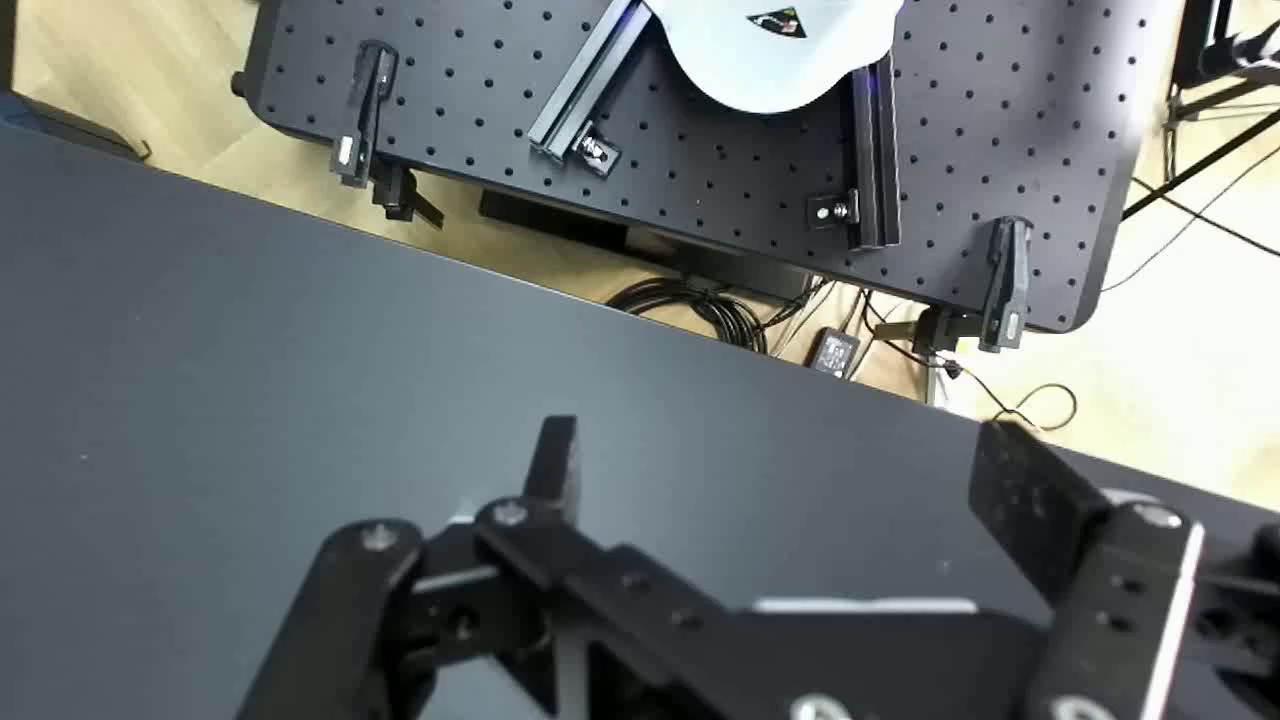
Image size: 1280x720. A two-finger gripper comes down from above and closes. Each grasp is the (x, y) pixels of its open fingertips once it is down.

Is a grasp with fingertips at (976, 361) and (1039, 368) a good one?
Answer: No

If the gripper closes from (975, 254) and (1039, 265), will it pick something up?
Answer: Yes

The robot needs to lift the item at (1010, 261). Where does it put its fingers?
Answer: [[980, 283], [1030, 283]]

